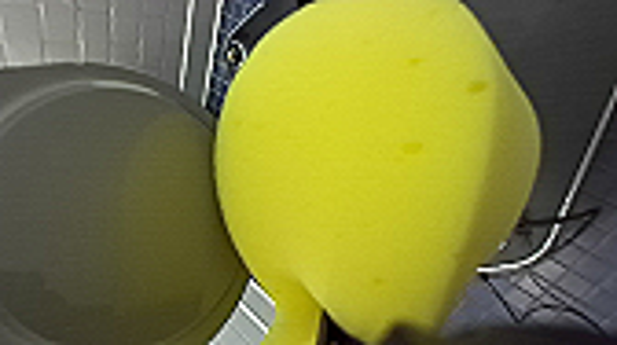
Input: Depth to point (240, 42), please. Roughly is fine. Answer in a sentence.
Output: In this image, the depth of point (240, 42) is roughly 0.66 meters.
Input: dist point (207, 225) to the glossy lid at (89, 207)? Roughly is fine. Answer in a sentence.
Output: Between point (207, 225) and the glossy lid at (89, 207), the distance is 0.04 meters.
Input: Distance of point (189, 211) relative to point (574, 255)? Roughly is fine. Answer in a sentence.
Output: The distance from point (574, 255) to point (189, 211) is 0.81 meters.
Input: Can you tell if point (189, 211) is more than 0.3 meters away from the camera? Answer yes or no.
Output: no
Input: Is it more than 0.09 meters from the camera to point (207, 225)? Answer yes or no.
Output: yes
